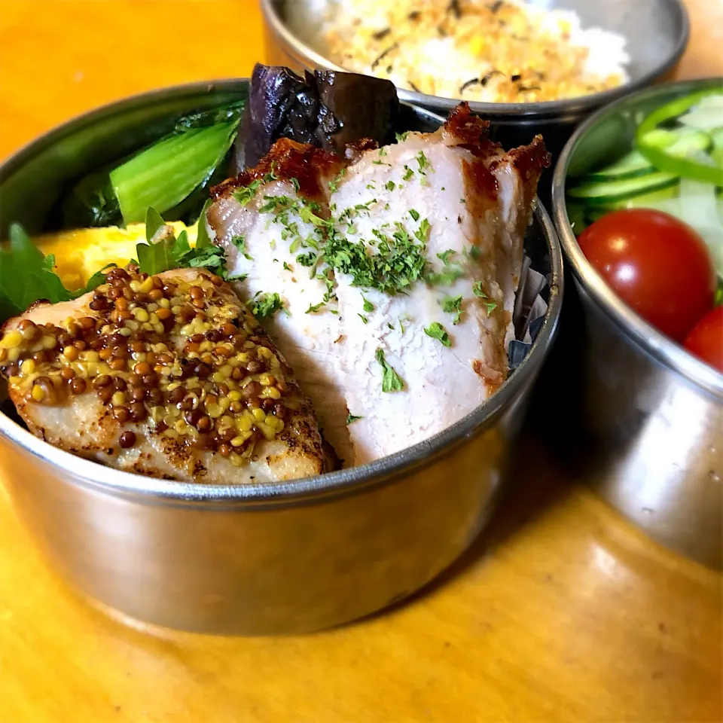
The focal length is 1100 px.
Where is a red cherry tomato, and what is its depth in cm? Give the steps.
Position in the image: (653, 267)
Opposite edges: (600, 219), (706, 312)
Span in the image = √((706 - 600)² + (312 - 219)²) = 141 px
Physical span ≈ 3.0 cm
Distance from the camera = focal length × physical span / span in the image = 1100 × 3.0 / 141 = 23.4 cm
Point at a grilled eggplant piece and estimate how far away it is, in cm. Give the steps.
Position in the image: (314, 112)
Opposite edges: (243, 121), (398, 103)
Span in the image = √((398 - 243)² + (121 - 103)²) = 156 px
Physical span ≈ 3.3 cm
Distance from the camera = focal length × physical span / span in the image = 1100 × 3.3 / 156 = 23.3 cm
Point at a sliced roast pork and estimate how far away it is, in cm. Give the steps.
Position in the image: (388, 275)
Opposite edges: (358, 462), (415, 133)
Span in the image = √((415 - 358)² + (462 - 133)²) = 334 px
Physical span ≈ 6.2 cm
Distance from the camera = focal length × physical span / span in the image = 1100 × 6.2 / 334 = 20.4 cm
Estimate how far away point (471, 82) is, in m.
0.299
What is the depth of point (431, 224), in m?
0.202
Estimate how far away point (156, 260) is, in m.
0.218
